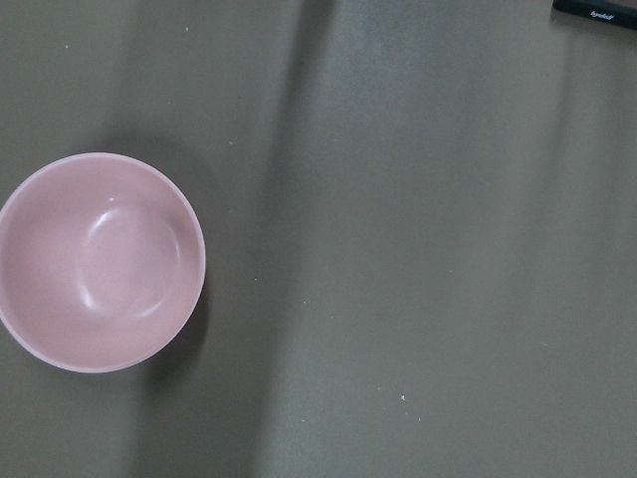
| pixel column 42, row 187 distance to camera (centimeters) | 30 |
| depth to pixel column 288, row 393 (centimeters) | 33 |
| distance from camera to pixel column 277, row 362 (centimeters) | 33 |
